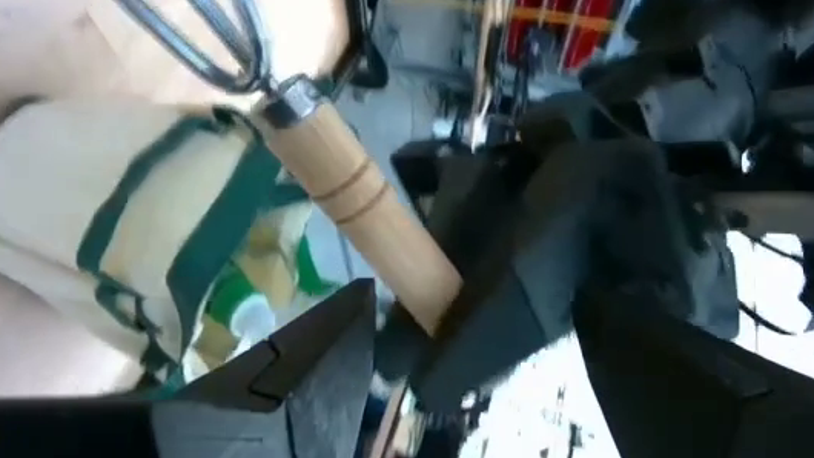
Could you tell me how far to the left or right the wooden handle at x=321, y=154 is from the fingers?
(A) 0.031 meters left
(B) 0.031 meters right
(A)

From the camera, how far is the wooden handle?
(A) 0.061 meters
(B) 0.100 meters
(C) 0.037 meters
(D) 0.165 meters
(B)

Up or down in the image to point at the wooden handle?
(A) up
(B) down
(A)

